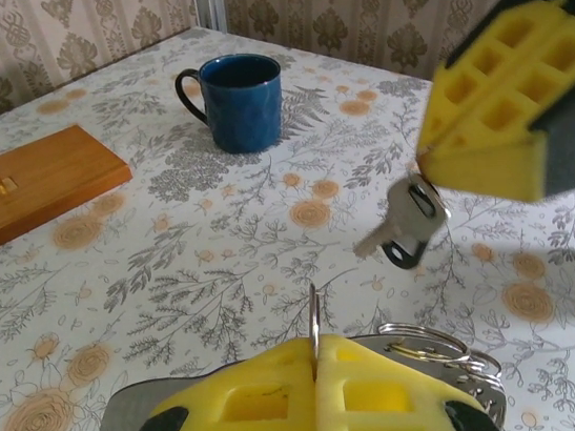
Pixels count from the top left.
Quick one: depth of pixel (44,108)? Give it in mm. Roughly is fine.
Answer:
564 millimeters
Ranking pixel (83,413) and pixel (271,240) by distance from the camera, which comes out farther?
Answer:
Pixel (271,240)
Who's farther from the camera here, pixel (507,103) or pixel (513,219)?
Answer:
Pixel (513,219)
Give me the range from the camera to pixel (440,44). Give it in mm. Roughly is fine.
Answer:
618 millimeters
